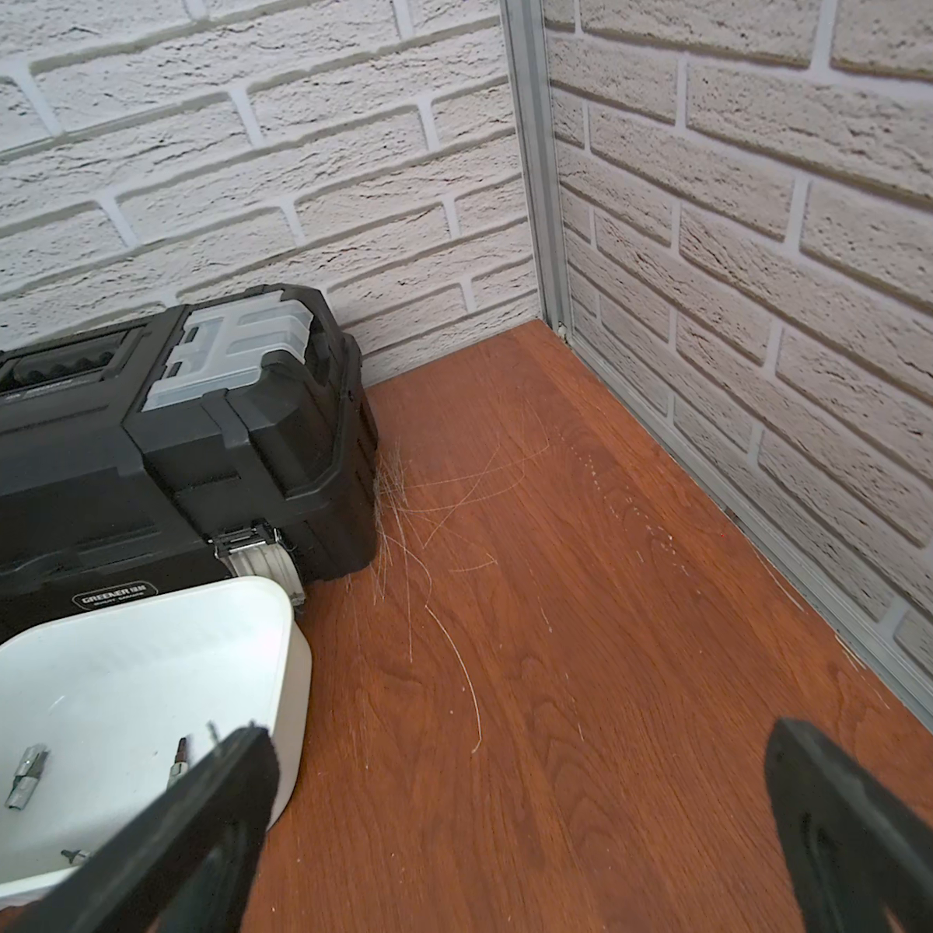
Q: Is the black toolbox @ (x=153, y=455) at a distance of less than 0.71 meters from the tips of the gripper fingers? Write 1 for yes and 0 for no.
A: 1
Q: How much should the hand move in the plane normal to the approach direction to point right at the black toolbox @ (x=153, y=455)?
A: left 0.244 meters and down 0.062 meters
